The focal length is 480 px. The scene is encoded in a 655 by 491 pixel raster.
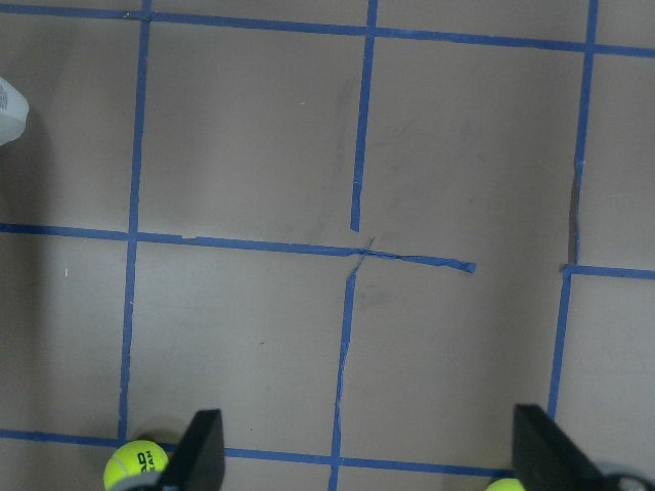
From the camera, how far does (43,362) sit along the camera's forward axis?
0.533 meters

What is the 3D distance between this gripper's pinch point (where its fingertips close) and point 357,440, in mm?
407

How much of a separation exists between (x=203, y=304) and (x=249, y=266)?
67mm

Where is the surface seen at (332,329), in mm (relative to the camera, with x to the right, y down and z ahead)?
(4, 92, 528)

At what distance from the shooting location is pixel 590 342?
0.526m

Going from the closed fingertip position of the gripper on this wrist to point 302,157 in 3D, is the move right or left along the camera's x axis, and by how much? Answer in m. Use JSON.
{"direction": "left", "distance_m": 0.041}

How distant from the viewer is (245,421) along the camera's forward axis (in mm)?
534

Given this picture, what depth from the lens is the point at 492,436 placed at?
1.749ft

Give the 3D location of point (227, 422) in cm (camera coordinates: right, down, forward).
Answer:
(-11.4, 19.8, 53.5)

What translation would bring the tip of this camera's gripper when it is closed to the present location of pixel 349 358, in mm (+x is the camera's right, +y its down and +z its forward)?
(11, 66, 369)

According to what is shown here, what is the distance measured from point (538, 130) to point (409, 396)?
324mm

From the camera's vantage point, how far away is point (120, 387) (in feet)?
1.750

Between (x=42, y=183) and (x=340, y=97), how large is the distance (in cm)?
34.0

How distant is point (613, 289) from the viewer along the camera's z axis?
523mm

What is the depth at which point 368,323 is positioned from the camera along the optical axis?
52.7cm

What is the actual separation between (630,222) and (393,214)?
0.260 metres

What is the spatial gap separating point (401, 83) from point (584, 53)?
199 mm

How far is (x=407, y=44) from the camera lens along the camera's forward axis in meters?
0.510

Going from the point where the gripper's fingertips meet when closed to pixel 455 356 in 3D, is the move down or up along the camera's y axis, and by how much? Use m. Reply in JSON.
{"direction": "down", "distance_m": 0.064}

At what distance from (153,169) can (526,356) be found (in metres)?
0.461

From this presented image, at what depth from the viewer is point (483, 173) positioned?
20.35 inches

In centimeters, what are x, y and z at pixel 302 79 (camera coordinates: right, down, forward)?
(-2.8, -18.1, 51.2)
